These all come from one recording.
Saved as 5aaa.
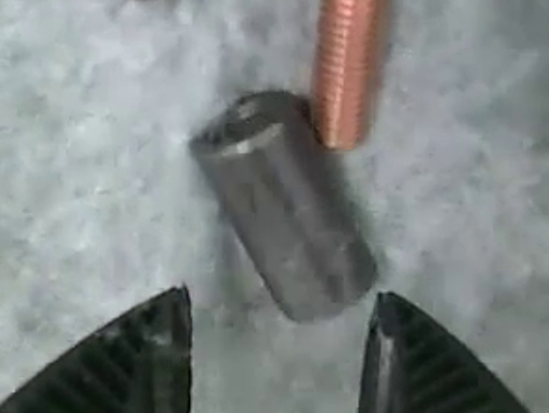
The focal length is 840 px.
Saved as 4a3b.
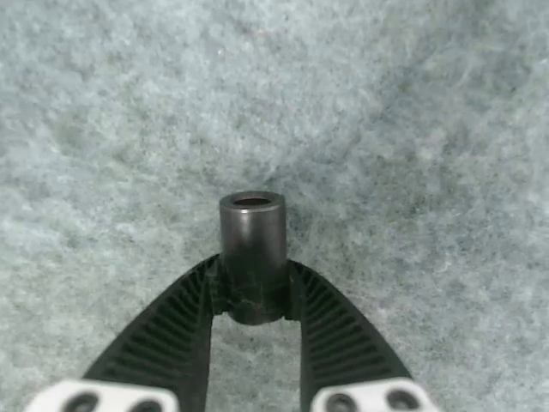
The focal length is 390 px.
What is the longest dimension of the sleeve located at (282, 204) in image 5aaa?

0.040m

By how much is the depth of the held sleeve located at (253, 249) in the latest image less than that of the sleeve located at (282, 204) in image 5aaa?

0.027m

